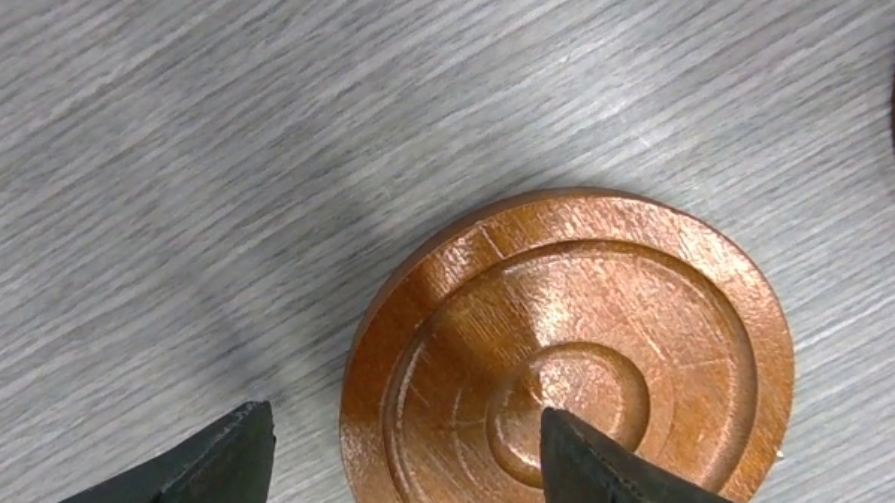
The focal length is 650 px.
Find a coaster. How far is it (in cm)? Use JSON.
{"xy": [580, 305], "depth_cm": 14.5}
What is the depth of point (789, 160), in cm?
14.5
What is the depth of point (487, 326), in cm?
14.5
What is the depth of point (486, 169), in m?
0.141
